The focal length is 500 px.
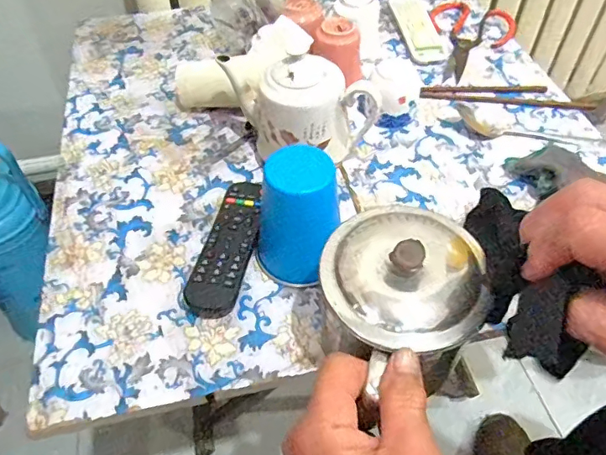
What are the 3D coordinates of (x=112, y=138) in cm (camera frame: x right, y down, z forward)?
(-21.8, -10.2, 57.3)

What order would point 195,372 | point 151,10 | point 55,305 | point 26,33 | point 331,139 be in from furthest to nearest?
point 26,33 → point 151,10 → point 331,139 → point 55,305 → point 195,372

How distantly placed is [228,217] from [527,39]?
2.651ft

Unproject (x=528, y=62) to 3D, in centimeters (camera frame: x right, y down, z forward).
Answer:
(29.7, -21.7, 66.0)

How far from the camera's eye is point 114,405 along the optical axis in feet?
1.233

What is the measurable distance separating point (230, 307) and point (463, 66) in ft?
1.458

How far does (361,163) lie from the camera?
0.540 metres

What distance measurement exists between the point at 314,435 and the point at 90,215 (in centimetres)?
34.2

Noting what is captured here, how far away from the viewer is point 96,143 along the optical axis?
56.4cm

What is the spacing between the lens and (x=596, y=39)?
1062 millimetres

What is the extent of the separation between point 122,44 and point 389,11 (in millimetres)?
383

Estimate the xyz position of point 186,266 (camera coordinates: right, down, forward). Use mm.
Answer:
(-107, 36, 459)

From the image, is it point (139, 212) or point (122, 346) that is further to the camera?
point (139, 212)

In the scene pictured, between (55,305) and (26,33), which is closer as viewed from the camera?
(55,305)

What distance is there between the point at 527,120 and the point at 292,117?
294mm

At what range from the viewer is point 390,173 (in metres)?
0.530

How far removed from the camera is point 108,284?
446 millimetres

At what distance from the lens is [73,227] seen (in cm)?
48.8

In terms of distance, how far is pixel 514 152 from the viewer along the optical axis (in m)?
0.545

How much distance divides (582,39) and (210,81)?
0.886m

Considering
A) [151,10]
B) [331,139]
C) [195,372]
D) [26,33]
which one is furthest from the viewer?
[26,33]

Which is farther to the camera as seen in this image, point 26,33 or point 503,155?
point 26,33

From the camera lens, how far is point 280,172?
384 millimetres
